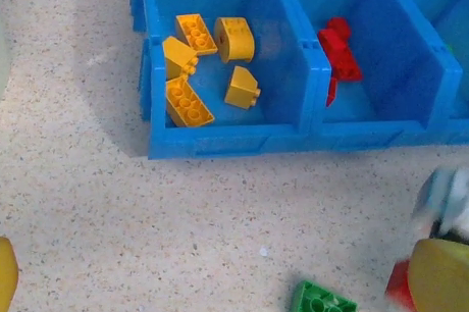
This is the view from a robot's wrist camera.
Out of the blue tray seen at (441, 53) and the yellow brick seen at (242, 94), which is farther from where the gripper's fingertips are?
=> blue tray
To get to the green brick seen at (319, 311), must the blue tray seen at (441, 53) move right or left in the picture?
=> left
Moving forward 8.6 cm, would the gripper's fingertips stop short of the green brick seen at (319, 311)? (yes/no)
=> Yes
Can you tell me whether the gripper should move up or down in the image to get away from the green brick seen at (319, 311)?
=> up
